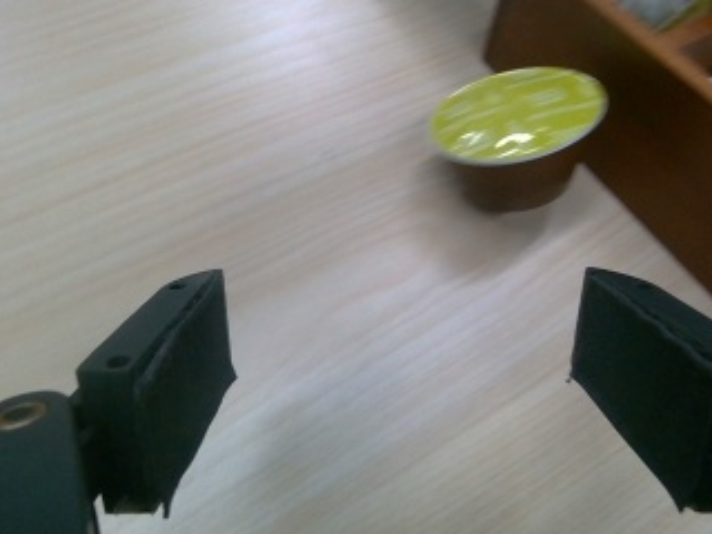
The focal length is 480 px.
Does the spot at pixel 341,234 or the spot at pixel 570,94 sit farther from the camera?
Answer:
the spot at pixel 341,234
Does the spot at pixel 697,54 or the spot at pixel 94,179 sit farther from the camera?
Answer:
the spot at pixel 94,179
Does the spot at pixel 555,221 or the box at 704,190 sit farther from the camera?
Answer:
the spot at pixel 555,221
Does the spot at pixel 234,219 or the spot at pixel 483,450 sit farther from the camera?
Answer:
the spot at pixel 234,219
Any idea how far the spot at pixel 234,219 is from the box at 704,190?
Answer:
152 millimeters
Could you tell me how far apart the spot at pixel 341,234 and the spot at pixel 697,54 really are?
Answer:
127 millimeters
